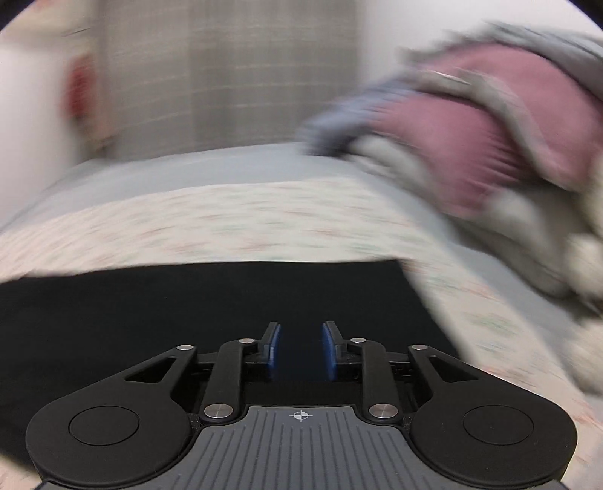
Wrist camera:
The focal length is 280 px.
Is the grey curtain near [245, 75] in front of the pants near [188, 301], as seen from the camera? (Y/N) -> N
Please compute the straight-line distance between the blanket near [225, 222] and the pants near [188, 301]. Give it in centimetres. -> Somewhere around 20.0 centimetres.
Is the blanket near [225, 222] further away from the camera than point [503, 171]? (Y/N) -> Y
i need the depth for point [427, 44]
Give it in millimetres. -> 1180 millimetres, roughly.
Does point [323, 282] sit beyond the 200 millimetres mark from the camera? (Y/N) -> Y
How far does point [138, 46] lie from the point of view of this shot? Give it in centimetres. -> It's about 154.2 centimetres away.
